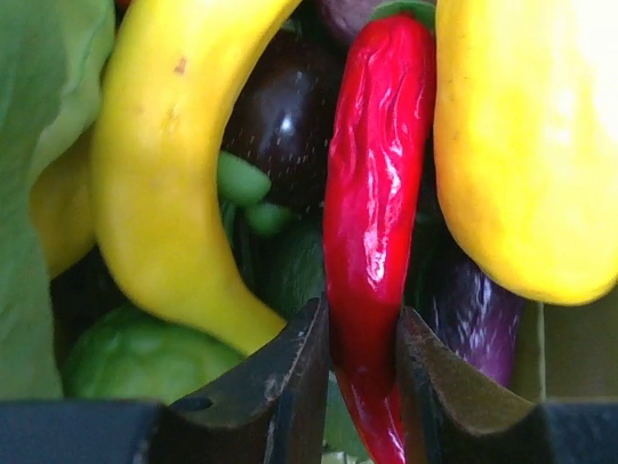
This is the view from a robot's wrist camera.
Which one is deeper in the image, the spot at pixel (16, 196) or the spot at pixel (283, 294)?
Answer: the spot at pixel (283, 294)
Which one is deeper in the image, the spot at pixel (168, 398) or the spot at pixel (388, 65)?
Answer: the spot at pixel (168, 398)
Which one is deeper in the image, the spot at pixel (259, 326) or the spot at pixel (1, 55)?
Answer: the spot at pixel (259, 326)
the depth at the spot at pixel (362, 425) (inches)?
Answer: ~5.4 inches
